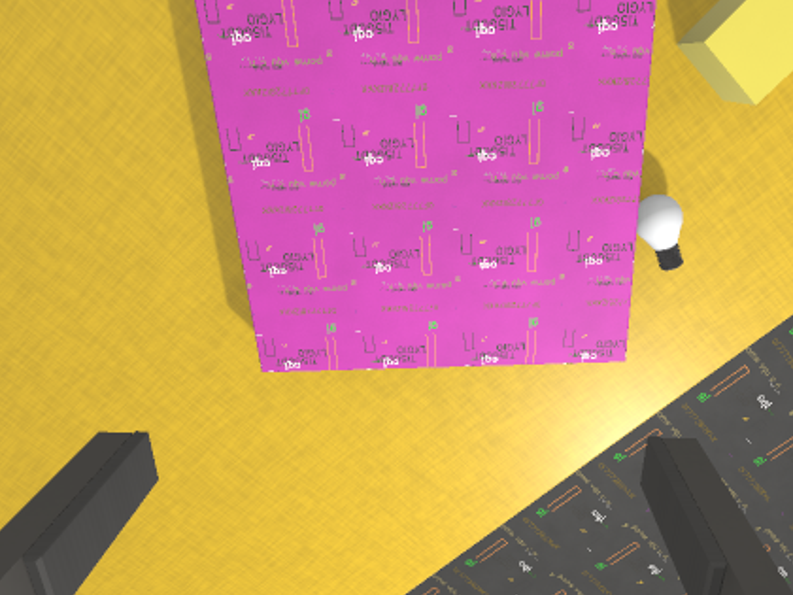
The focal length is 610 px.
Tell the distance of the fingers tips to the bulb @ column 661, row 229. Answer in cm.
about 22.8 centimetres
How far the fingers are from the cube @ column 752, row 38, in cm?
about 24.0 centimetres
How far ahead of the fingertips, along the gripper's axis, is the box @ column 431, row 159, in cm?
about 19.7 centimetres
